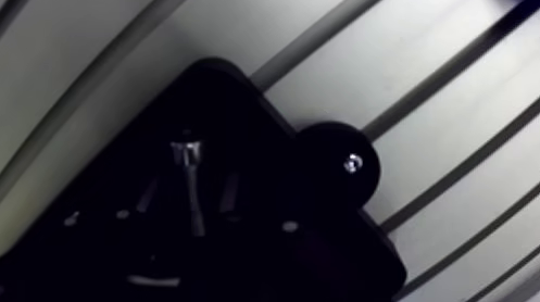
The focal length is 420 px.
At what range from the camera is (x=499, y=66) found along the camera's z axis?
0.567 feet

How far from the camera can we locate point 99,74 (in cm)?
16.9

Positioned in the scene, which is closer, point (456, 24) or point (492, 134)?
point (456, 24)

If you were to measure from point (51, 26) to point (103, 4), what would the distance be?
2.6 cm

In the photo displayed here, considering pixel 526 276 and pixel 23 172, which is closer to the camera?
pixel 23 172

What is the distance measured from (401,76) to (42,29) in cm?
15.6

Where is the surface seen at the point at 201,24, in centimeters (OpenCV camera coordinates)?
(-2.7, -5.0, 15.9)

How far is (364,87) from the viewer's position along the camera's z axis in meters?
0.17

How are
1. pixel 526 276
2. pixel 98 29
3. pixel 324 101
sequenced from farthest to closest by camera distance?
1. pixel 526 276
2. pixel 324 101
3. pixel 98 29

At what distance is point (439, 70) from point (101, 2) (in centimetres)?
15.0

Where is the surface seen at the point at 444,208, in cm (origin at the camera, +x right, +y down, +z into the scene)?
(9.2, 3.0, 20.5)

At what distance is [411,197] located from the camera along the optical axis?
0.20 m

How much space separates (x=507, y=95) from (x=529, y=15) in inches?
1.62

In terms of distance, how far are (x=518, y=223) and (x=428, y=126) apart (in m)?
0.10

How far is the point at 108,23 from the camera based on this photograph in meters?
0.15

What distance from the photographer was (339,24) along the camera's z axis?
16.6 centimetres

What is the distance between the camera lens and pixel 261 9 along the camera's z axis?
157mm

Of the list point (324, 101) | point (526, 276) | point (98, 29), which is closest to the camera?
point (98, 29)

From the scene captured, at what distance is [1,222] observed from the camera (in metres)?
0.19

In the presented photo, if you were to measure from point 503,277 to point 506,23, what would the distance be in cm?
16.7

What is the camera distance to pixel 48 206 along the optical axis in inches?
7.42

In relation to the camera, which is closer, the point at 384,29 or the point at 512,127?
the point at 384,29

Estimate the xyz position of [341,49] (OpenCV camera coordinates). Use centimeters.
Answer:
(2.9, -4.2, 16.6)
